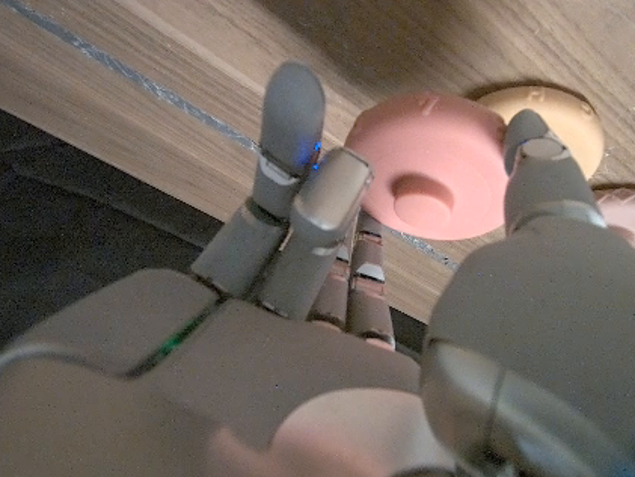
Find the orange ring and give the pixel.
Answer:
(557, 115)

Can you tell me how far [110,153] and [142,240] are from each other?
0.373 ft

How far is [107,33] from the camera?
27.7cm

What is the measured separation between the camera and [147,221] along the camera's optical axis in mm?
519

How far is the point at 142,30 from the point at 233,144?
0.354 feet

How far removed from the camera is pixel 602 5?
133 mm

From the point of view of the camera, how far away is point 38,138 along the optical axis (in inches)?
19.49

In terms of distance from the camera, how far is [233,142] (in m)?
0.342

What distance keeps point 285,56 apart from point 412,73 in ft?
0.278

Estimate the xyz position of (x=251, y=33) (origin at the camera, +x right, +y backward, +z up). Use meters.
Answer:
(-0.041, -0.222, 0.120)

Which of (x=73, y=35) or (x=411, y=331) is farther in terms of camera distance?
(x=411, y=331)

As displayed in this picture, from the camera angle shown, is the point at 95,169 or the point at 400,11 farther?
the point at 95,169

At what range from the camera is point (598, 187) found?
8.33 inches

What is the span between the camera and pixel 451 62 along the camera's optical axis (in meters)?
0.182

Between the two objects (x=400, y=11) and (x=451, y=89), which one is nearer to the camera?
(x=400, y=11)

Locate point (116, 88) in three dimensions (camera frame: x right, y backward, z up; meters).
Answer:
(-0.183, -0.338, 0.128)

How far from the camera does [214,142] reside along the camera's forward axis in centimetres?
35.4
